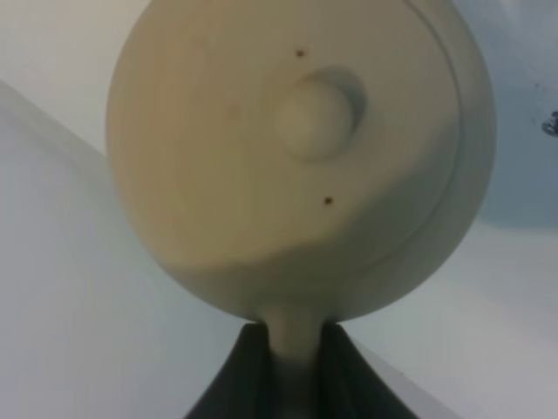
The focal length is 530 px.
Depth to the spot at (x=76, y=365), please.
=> 0.40m
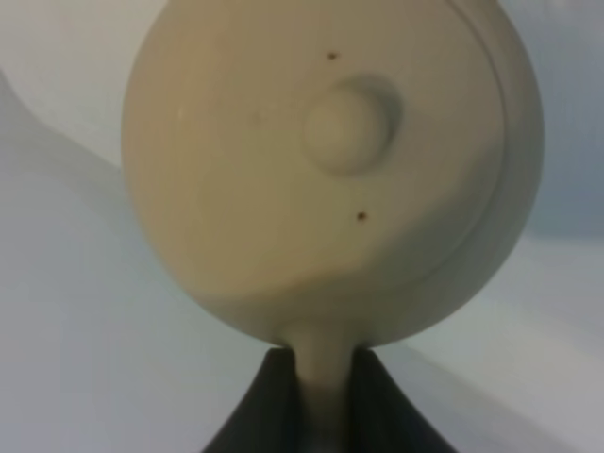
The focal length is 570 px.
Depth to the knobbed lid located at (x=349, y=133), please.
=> 0.10m
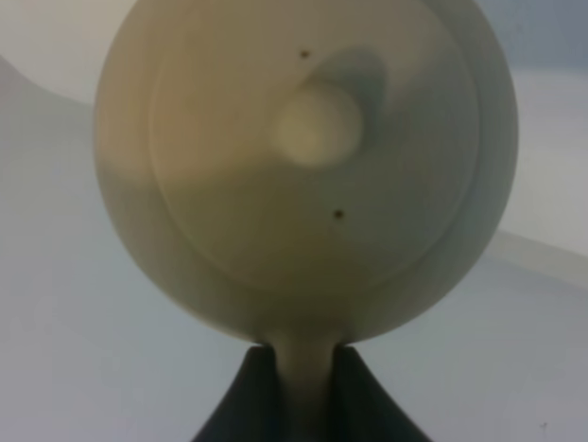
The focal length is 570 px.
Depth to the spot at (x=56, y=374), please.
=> 0.42m
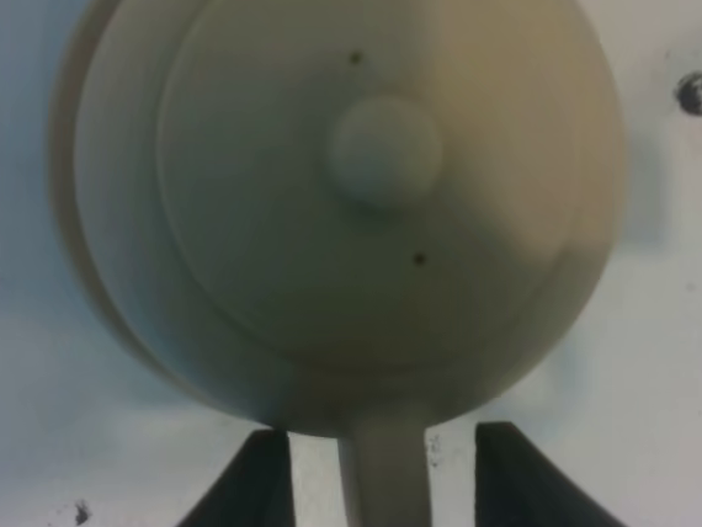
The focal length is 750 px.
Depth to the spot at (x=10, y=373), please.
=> 0.16m
